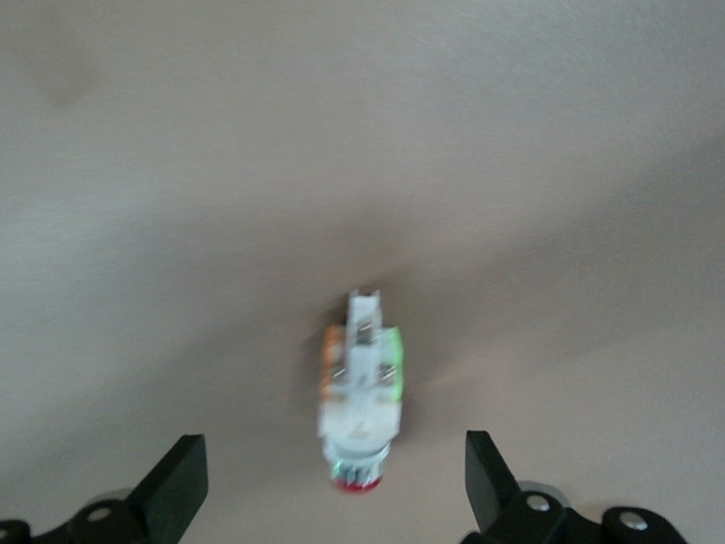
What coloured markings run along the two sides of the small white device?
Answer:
It has an orange strip on the left side and a green strip on the right.
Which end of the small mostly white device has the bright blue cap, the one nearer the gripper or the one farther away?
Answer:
The cap is not blue; it is red, at the end nearer the gripper.
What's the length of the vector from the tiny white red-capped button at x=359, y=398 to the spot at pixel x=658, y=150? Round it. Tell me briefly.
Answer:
16 centimeters or so.
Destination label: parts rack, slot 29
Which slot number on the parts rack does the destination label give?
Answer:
Slot 29
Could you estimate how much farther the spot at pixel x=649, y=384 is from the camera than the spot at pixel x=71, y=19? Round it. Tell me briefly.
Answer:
Roughly 5 centimeters.
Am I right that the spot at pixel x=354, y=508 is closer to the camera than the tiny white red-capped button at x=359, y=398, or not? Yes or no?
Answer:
No
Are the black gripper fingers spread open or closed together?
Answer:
Spread open
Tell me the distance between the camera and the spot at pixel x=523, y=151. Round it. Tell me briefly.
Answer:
Maybe 17 centimeters.
